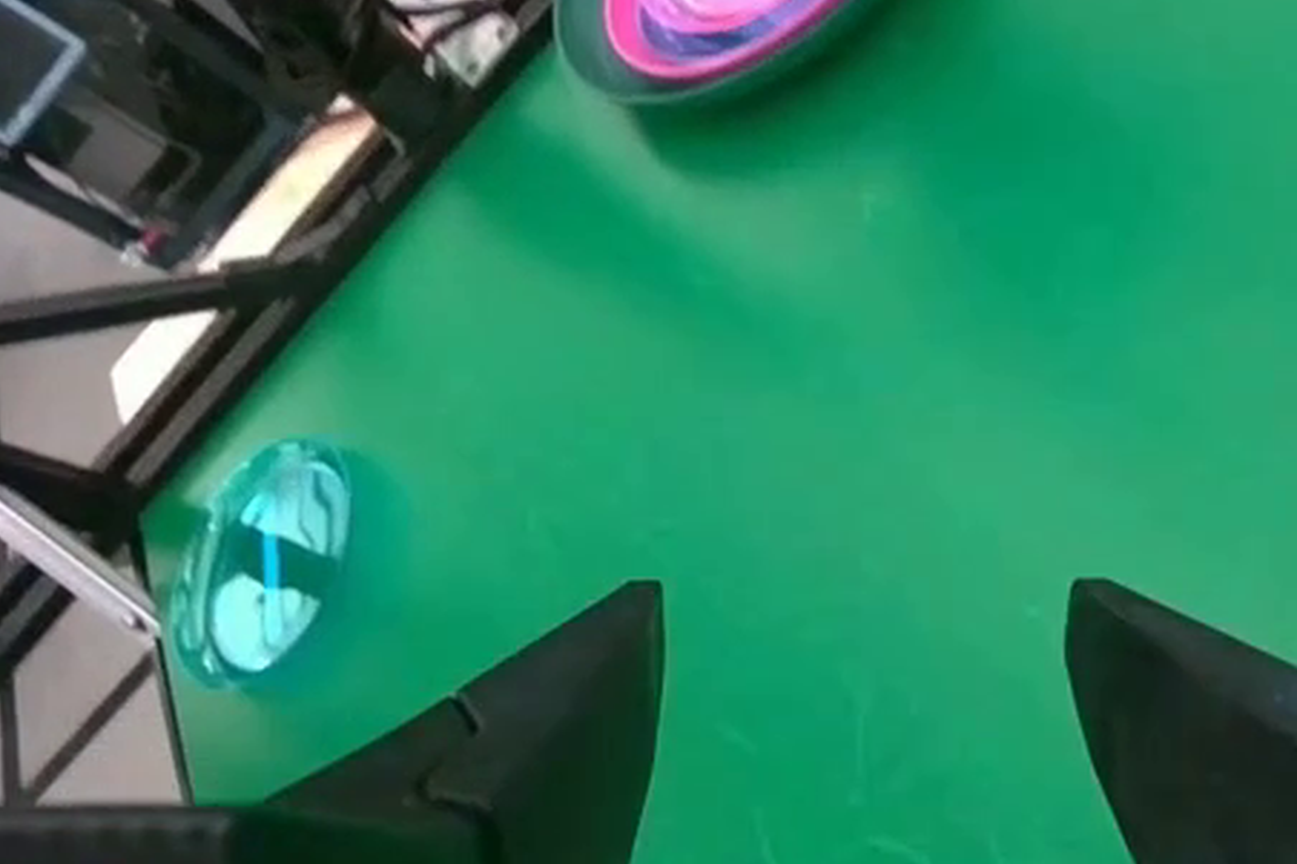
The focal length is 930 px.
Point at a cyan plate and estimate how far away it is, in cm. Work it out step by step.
Location: (274, 558)
Edges: (212, 685), (309, 442)
Span in pixels = sqrt((309 - 212)^2 + (685 - 442)^2) = 262 px
Physical span ≈ 15.1 cm
Depth = focal length * physical span / span in pixels = 930 * 15.1 / 262 = 53.6 cm
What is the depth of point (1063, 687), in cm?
31.7
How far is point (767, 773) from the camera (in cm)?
35.9
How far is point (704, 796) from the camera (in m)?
0.368
